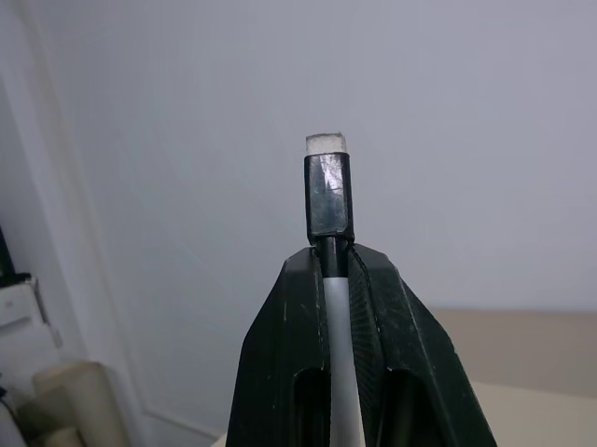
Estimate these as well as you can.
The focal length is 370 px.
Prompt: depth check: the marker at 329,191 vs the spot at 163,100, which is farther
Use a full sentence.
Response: Looking at the marker at 329,191 and the spot at 163,100, the one further back is the spot at 163,100.

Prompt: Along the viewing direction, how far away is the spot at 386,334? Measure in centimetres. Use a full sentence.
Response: The spot at 386,334 has a depth from the camera of 6.4 cm.

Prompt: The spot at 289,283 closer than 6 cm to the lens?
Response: No

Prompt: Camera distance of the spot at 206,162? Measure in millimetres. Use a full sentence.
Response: The camera is separated from the spot at 206,162 by 800 mm.

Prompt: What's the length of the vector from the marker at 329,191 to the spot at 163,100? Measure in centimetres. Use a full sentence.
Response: The spot at 163,100 lies at a distance from the marker at 329,191 of about 82.3 cm.

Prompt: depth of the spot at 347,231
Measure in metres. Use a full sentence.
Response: From where the picture was taken, the spot at 347,231 is about 0.097 m away.

